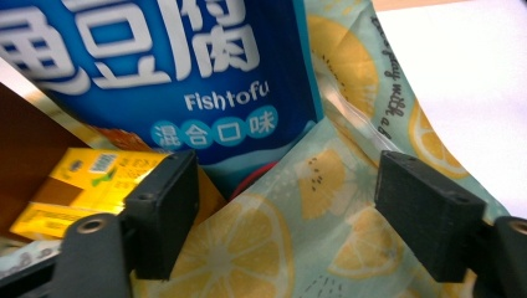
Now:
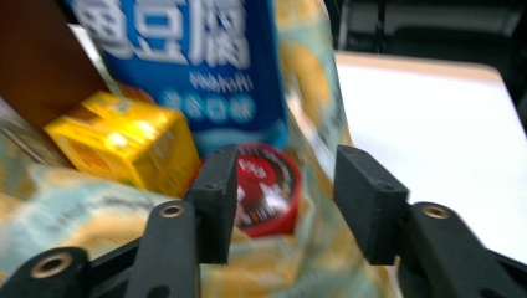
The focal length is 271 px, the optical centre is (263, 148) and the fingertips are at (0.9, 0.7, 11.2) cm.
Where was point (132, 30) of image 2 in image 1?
[82, 54]
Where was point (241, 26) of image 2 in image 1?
[239, 9]
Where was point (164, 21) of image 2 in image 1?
[121, 30]
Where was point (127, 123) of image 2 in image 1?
[114, 188]
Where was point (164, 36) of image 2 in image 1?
[127, 51]
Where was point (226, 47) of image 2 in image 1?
[222, 45]
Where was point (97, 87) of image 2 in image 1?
[66, 144]
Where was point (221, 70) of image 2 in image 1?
[223, 78]
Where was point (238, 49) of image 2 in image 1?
[240, 43]
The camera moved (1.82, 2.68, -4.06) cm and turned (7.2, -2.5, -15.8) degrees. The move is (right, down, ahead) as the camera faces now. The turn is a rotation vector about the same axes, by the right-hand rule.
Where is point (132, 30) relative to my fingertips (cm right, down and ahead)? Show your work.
Match in image 1: (82, 54)
Lens distortion: small
With the camera's turn undone = (82, 54) rotated by (-7.2, 2.5, 15.8) degrees = (131, 52)
Shift in y = 52 - 30 = 22 px
Pixels from centre = 52 - 148 = -96 px
Depth = (focal length * move down - pixels from centre * move ahead) / shift = (271 * 2.68 - (-96) * (-4.06)) / 22 = (726.28 - 389.76) / 22 = 336.52 / 22 = 15.3 cm
Right of the camera = (x - centre x) * depth / focal length = (132 - 263) * 15.3 / 271 = -7.4 cm
Down from the camera = (y - centre y) * depth / focal length = (30 - 148) * 15.3 / 271 = -6.7 cm
Offset = (right, down, depth) - fingertips = (-7.4, -6.7, 15.3) - (0.9, 0.7, 11.2) = (-8.3, -7.4, 4.1) cm
Between the fingers? no
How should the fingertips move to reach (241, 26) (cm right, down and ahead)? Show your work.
Match in image 1: (239, 9)
Lens distortion: small
With the camera's turn undone = (239, 9) rotated by (-7.2, 2.5, 15.8) degrees = (284, 50)
Shift in x = 284 - 241 = 43 px
Pixels from centre = 284 - 263 = 21 px
Depth = (focal length * move right - pixels from centre * move ahead) / shift = (271 * 1.82 - 21 * (-4.06)) / 43 = (493.22 - (-85.26)) / 43 = 578.48 / 43 = 13.5 cm
Right of the camera = (x - centre x) * depth / focal length = (241 - 263) * 13.5 / 271 = -1.1 cm
Down from the camera = (y - centre y) * depth / focal length = (26 - 148) * 13.5 / 271 = -6.1 cm
Offset = (right, down, depth) - fingertips = (-1.1, -6.1, 13.5) - (0.9, 0.7, 11.2) = (-2.0, -6.8, 2.3) cm
Between the fingers? no
